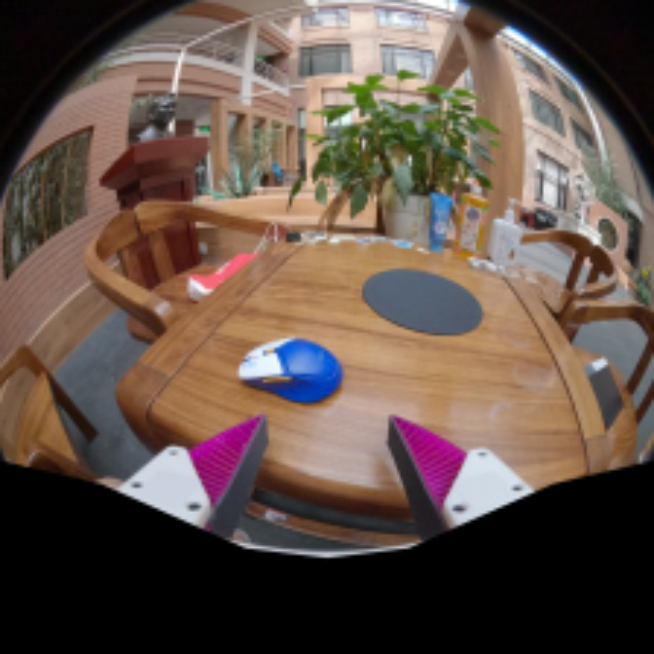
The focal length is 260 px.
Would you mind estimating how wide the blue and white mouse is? 5.9 cm
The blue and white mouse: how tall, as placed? 3.7 cm
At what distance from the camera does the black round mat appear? 39.8 cm
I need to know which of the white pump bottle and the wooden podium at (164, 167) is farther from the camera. the wooden podium
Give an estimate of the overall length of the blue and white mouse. 10.0 cm
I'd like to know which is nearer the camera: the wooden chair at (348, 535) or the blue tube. the wooden chair
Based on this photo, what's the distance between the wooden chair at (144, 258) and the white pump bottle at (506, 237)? 176.6 cm
